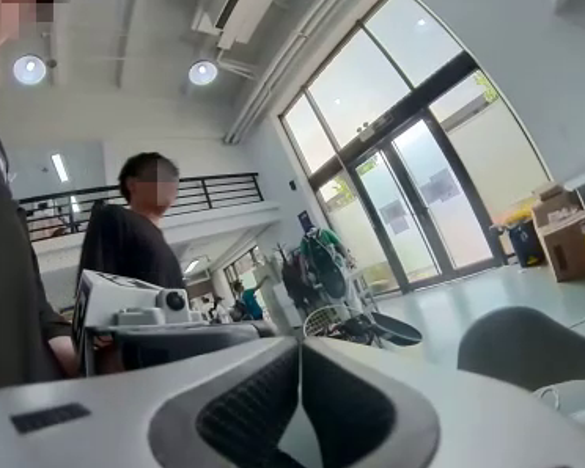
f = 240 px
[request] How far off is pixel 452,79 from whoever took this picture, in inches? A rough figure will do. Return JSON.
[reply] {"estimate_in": 93}
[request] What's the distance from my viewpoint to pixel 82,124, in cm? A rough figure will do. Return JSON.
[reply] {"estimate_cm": 345}
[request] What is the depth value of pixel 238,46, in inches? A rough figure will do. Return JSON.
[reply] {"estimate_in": 147}
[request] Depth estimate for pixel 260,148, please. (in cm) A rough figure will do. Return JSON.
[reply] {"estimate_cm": 483}
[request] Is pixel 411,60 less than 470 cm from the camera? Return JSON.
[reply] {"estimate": true}
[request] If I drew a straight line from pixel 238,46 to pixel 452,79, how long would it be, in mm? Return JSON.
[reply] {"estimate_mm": 3727}
